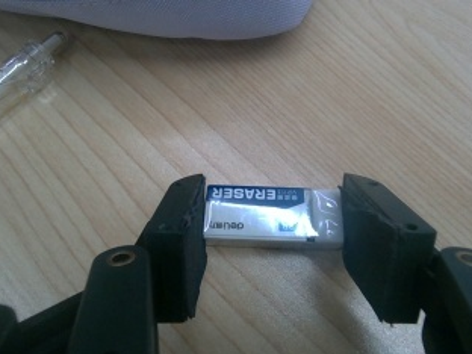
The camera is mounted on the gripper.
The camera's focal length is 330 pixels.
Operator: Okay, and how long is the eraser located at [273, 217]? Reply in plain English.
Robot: Roughly 0.036 metres at its longest.
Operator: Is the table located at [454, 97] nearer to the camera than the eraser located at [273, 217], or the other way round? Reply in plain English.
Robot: The eraser, by the look of it.
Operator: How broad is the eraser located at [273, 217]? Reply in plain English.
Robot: Around 0.016 metres, I'd say.
